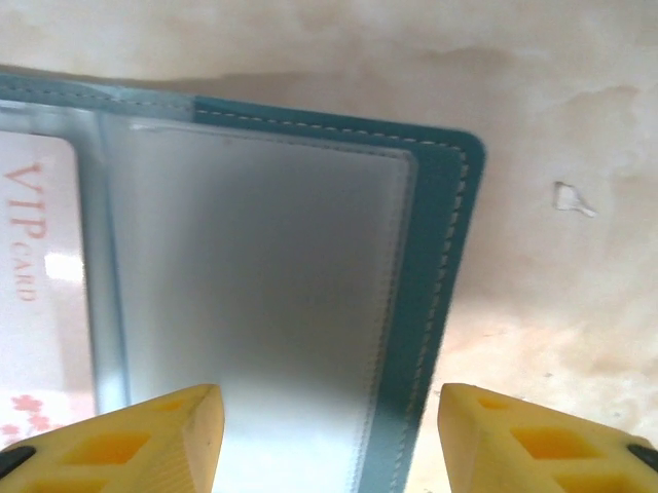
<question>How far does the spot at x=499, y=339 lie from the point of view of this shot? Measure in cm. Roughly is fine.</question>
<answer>13</answer>
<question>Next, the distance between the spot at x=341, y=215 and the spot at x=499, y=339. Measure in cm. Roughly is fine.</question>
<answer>7</answer>
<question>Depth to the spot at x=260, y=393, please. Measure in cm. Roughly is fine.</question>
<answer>11</answer>
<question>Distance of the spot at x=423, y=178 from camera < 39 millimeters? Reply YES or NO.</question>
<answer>NO.</answer>
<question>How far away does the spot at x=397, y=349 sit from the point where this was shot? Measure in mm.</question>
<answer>107</answer>
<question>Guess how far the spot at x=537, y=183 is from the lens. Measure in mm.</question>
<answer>108</answer>
